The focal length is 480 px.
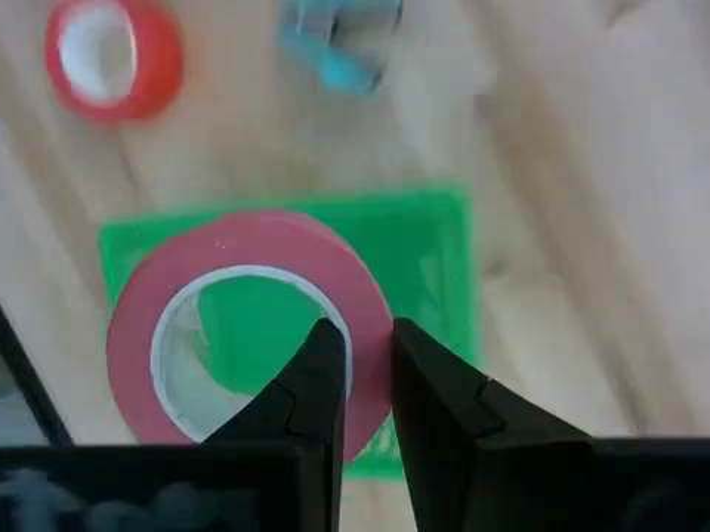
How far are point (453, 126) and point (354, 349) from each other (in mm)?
143

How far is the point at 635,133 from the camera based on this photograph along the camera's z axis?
203 millimetres

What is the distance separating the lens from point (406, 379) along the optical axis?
9.2 centimetres

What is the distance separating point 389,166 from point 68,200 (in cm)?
18.5

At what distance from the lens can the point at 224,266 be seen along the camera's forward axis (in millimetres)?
99

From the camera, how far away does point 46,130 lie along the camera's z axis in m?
0.260

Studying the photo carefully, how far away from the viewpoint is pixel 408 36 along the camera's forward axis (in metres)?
0.205

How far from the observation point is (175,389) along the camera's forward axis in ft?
0.346

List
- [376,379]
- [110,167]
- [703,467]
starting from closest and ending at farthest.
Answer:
[703,467] → [376,379] → [110,167]

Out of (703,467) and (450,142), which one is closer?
(703,467)

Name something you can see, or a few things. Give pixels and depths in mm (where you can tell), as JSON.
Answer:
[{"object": "green tray", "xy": [428, 237], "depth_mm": 172}, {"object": "red-rimmed tape roll", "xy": [246, 336]}]

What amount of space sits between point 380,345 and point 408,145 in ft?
0.451

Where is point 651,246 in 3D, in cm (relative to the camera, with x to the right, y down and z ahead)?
(12.7, -0.9, 21.3)

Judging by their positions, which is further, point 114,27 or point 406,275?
point 114,27

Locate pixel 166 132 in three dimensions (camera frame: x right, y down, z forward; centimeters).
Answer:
(-9.6, -6.8, 23.9)

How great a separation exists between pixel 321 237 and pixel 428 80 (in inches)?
5.45

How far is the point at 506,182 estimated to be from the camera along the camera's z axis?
21.7 cm

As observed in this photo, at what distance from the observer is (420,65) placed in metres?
0.207
